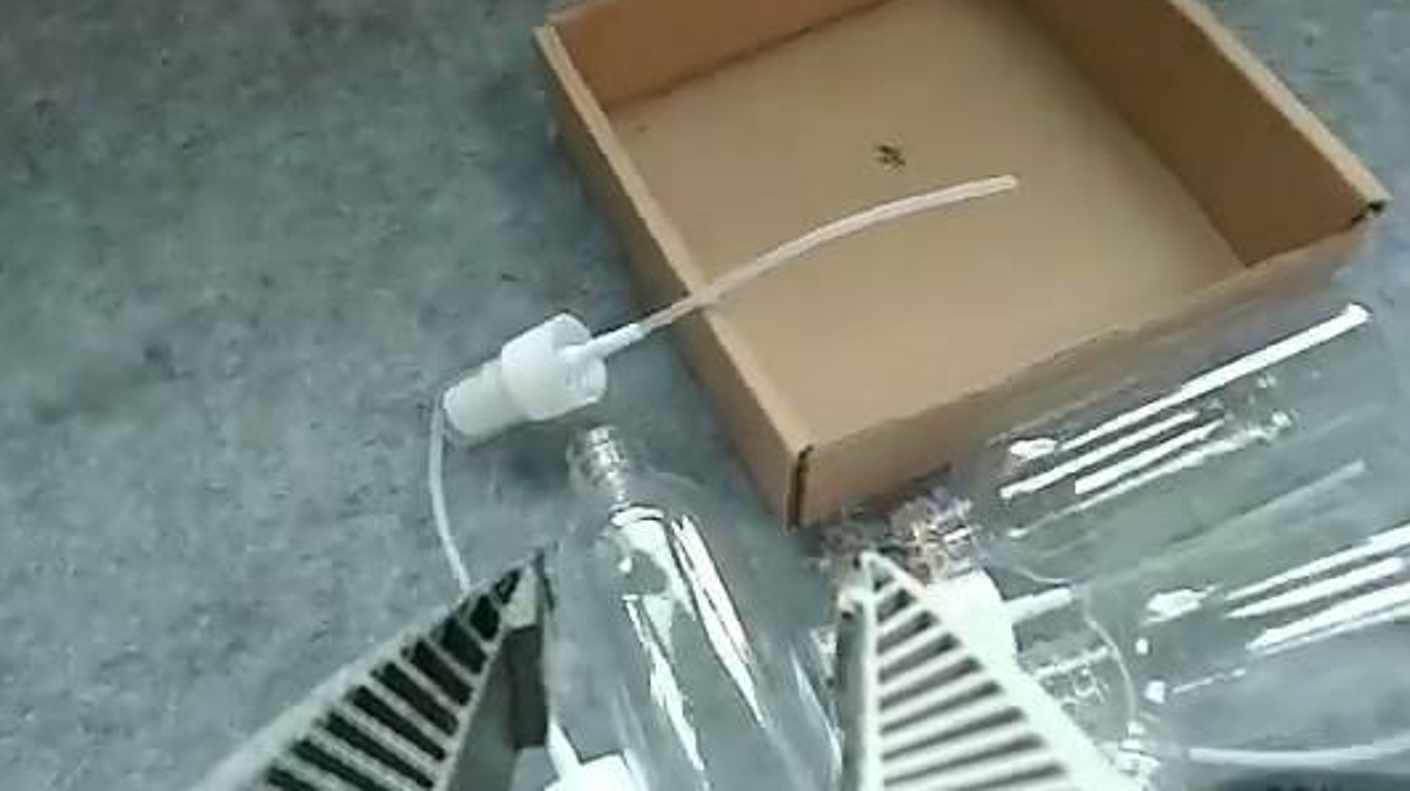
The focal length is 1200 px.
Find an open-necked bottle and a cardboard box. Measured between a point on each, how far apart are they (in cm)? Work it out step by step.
Open-necked bottle: at (667, 633), depth ≈ 28.1 cm
Cardboard box: at (667, 280), depth ≈ 29.2 cm
Offset in the image plane ≈ 8.4 cm
Depth offset = 29.2 − 28.1 = 1.1 cm
Straight-line distance = √(offset in the image plane² + depth offset²) = √(8.4² + 1.1²) = 8.5 cm
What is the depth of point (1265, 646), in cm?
26.5
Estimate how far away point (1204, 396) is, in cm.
27.9
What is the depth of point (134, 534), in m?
0.308
